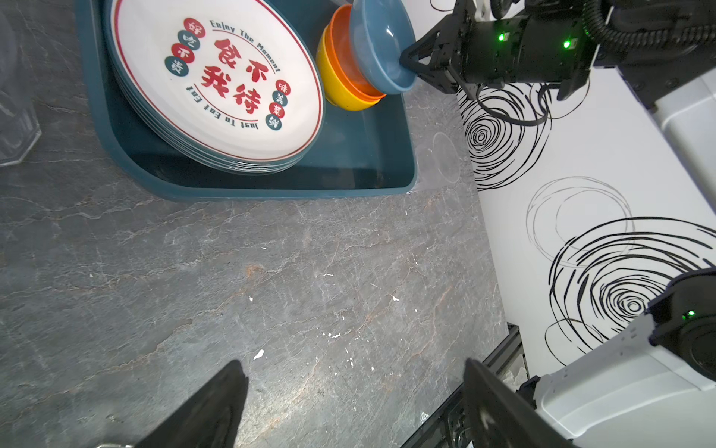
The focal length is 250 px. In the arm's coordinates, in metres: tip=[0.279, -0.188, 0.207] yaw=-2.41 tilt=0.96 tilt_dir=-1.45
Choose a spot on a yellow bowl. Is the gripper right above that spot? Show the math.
Yellow bowl: at (339, 95)
Spot straight below the gripper: (220, 330)
Offset right in the image ≈ 0.101 m
Offset up in the image ≈ 0.275 m
Image right, in the arm's axes = (cos(yaw), sin(yaw)) = (cos(-2.41), sin(-2.41)) = (-0.744, -0.668)
Image up, in the arm's axes = (-sin(yaw), cos(yaw)) = (0.668, -0.744)
Move = offset right * image right + offset up * image up = 0.101 * (-0.744, -0.668) + 0.275 * (0.668, -0.744) = (0.109, -0.272) m
Target = tip + move = (0.279, -0.188) + (0.109, -0.272) = (0.388, -0.460) m
Length of the move = sqrt(0.109^2 + (-0.272)^2) = 0.293 m
Lined up (within 0.02 m)? 0.293 >= 0.02, so no
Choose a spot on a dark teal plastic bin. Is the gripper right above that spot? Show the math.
Dark teal plastic bin: at (359, 161)
Spot straight below the gripper: (220, 330)
Offset right in the image ≈ 0.173 m
Offset up in the image ≈ 0.228 m
Image right, in the arm's axes = (cos(yaw), sin(yaw)) = (cos(-2.41), sin(-2.41)) = (-0.744, -0.668)
Image up, in the arm's axes = (-sin(yaw), cos(yaw)) = (0.668, -0.744)
Move = offset right * image right + offset up * image up = 0.173 * (-0.744, -0.668) + 0.228 * (0.668, -0.744) = (0.024, -0.285) m
Target = tip + move = (0.279, -0.188) + (0.024, -0.285) = (0.303, -0.473) m
Length of the move = sqrt(0.024^2 + (-0.285)^2) = 0.286 m
Lined up (within 0.02 m)? 0.286 >= 0.02, so no
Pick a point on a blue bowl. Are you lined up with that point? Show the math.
Blue bowl: at (381, 28)
Spot straight below the gripper: (220, 330)
Offset right in the image ≈ 0.128 m
Offset up in the image ≈ 0.354 m
Image right, in the arm's axes = (cos(yaw), sin(yaw)) = (cos(-2.41), sin(-2.41)) = (-0.744, -0.668)
Image up, in the arm's axes = (-sin(yaw), cos(yaw)) = (0.668, -0.744)
Move = offset right * image right + offset up * image up = 0.128 * (-0.744, -0.668) + 0.354 * (0.668, -0.744) = (0.141, -0.349) m
Target = tip + move = (0.279, -0.188) + (0.141, -0.349) = (0.420, -0.537) m
Length of the move = sqrt(0.141^2 + (-0.349)^2) = 0.376 m
Lined up (within 0.02 m)? 0.376 >= 0.02, so no
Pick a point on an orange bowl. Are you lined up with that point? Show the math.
Orange bowl: at (344, 64)
Spot straight below the gripper: (220, 330)
Offset right in the image ≈ 0.086 m
Offset up in the image ≈ 0.290 m
Image right, in the arm's axes = (cos(yaw), sin(yaw)) = (cos(-2.41), sin(-2.41)) = (-0.744, -0.668)
Image up, in the arm's axes = (-sin(yaw), cos(yaw)) = (0.668, -0.744)
Move = offset right * image right + offset up * image up = 0.086 * (-0.744, -0.668) + 0.290 * (0.668, -0.744) = (0.130, -0.273) m
Target = tip + move = (0.279, -0.188) + (0.130, -0.273) = (0.409, -0.461) m
Length of the move = sqrt(0.130^2 + (-0.273)^2) = 0.302 m
Lined up (within 0.02 m)? 0.302 >= 0.02, so no
